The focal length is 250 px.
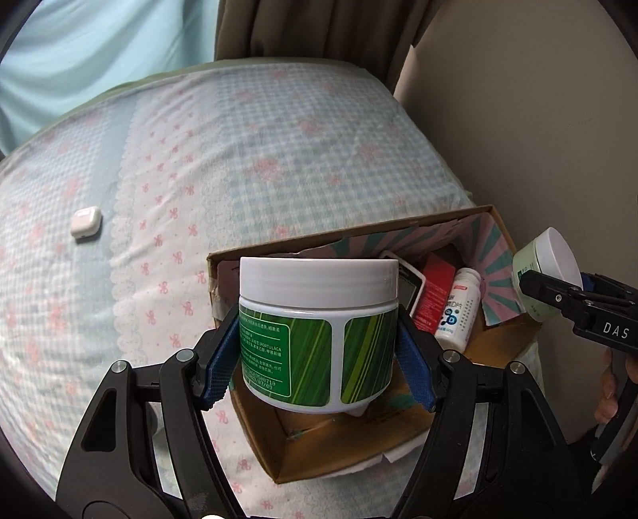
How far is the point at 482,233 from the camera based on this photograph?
0.272 metres

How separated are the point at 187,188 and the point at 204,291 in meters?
0.146

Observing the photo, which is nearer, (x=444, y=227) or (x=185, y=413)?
(x=185, y=413)

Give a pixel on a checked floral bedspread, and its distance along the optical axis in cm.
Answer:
(279,160), 34.1 cm

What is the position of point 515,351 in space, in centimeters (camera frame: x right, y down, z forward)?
(20.3, 11.0, 17.7)

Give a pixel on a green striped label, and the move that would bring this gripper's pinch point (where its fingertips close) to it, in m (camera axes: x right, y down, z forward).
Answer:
(319, 331), offset (0.000, -0.007, -0.054)

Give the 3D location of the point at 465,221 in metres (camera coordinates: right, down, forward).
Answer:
(0.173, -0.028, 0.257)

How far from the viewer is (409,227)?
221 mm

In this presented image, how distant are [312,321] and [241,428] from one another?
21.7 cm

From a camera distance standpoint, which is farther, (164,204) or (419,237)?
(164,204)

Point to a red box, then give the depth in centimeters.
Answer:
(433, 296), 24.7 centimeters

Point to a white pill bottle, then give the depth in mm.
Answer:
(459, 308), 241 mm

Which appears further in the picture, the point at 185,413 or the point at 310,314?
the point at 310,314

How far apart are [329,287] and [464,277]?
259 mm

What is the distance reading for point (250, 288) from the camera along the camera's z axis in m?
0.085

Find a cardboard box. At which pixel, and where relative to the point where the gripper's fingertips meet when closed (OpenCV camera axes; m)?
(495,214), offset (0.218, -0.073, 0.118)

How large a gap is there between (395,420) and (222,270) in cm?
18.3

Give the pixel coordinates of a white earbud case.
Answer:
[86,222]

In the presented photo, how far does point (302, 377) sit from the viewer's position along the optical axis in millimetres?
77

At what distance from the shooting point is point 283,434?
18.3cm

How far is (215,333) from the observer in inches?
3.38

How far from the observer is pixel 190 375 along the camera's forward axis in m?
0.066

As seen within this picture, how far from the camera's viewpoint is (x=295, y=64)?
46.8cm
